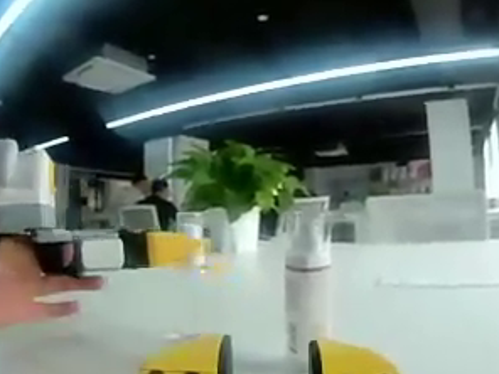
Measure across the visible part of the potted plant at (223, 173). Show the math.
Real span ≈ 26.4 cm
Opposite edges: (194, 148), (265, 209)
Span in the image = sqrt((265 - 194)^2 + (209 - 148)^2) = 94 px
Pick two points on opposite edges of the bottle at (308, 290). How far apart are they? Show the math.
Real span ≈ 3.3 cm
Opposite edges: (285, 290), (331, 290)
Span in the image = 331 - 285 = 46 px
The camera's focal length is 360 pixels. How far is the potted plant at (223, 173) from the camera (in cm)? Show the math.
Depth = focal length * real span / span in the image = 360 * 26.4 / 94 = 101.1 cm
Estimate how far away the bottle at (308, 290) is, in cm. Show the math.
Depth = focal length * real span / span in the image = 360 * 3.3 / 46 = 25.8 cm
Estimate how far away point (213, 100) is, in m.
4.617
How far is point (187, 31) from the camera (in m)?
3.289
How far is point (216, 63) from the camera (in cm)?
388.7
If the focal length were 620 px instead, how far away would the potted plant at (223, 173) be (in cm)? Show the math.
Depth = focal length * real span / span in the image = 620 * 26.4 / 94 = 174.1 cm
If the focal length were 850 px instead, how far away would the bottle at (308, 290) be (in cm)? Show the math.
Depth = focal length * real span / span in the image = 850 * 3.3 / 46 = 61.0 cm
